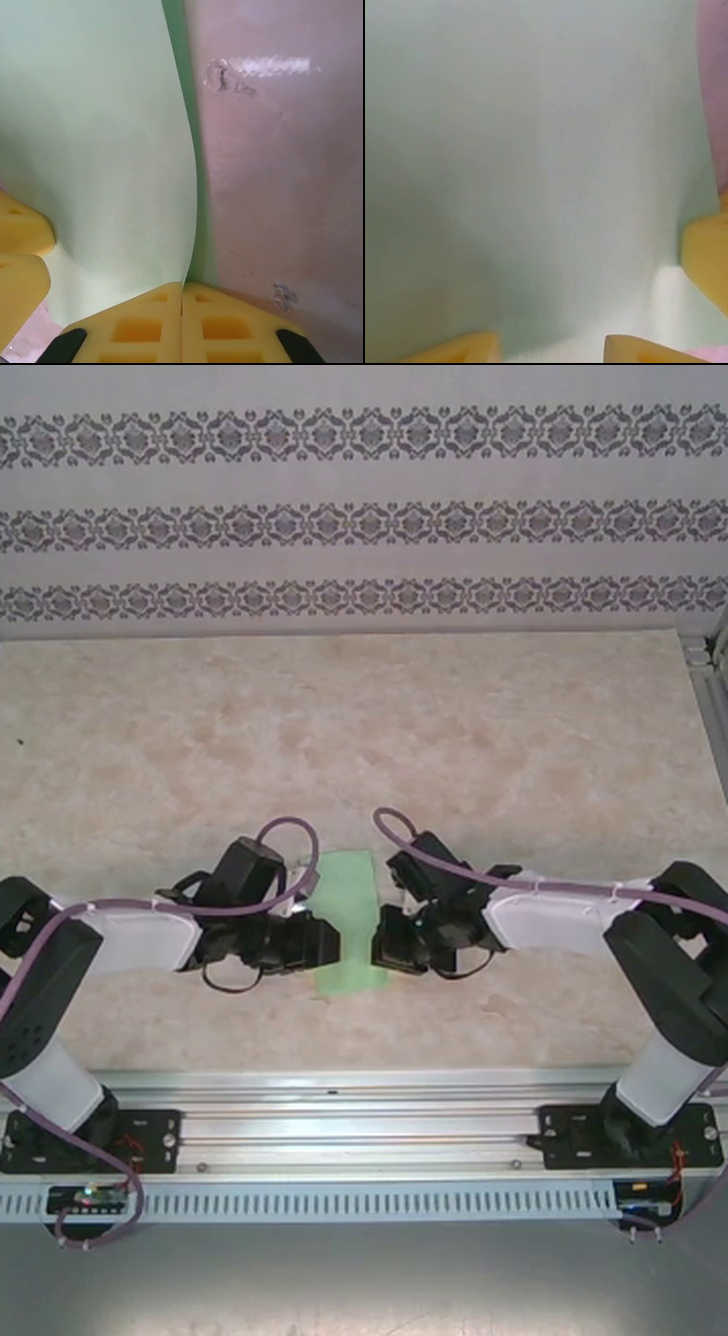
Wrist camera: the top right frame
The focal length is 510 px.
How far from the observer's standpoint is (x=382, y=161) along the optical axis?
7.4cm

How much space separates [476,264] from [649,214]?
49 mm

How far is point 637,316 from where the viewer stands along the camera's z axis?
12.8 cm

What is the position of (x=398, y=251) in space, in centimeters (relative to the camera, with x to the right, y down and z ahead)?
(-2.3, 1.1, 7.8)

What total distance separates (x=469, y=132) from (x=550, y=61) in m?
0.020

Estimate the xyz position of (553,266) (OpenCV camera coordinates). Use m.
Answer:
(0.001, 0.017, 0.103)

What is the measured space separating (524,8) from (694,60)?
0.054 m

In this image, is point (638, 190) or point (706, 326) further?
point (706, 326)

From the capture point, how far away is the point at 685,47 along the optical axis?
11.8 centimetres

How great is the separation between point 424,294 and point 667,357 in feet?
0.131

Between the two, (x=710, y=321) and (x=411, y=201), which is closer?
(x=411, y=201)

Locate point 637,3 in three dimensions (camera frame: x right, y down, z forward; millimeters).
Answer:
(19, -36, 104)

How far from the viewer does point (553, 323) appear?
10.7 centimetres

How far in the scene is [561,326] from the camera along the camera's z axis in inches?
4.28

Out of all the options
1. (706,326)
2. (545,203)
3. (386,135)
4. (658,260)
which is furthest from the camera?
(706,326)

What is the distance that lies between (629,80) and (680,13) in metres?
0.022

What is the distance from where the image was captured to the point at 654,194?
0.122m

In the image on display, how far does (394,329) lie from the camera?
0.081 m

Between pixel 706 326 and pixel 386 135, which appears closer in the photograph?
pixel 386 135

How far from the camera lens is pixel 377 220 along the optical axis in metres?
0.075

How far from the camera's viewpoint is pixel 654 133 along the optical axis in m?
0.117

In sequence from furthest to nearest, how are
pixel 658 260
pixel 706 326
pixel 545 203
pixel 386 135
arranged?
pixel 706 326
pixel 658 260
pixel 545 203
pixel 386 135
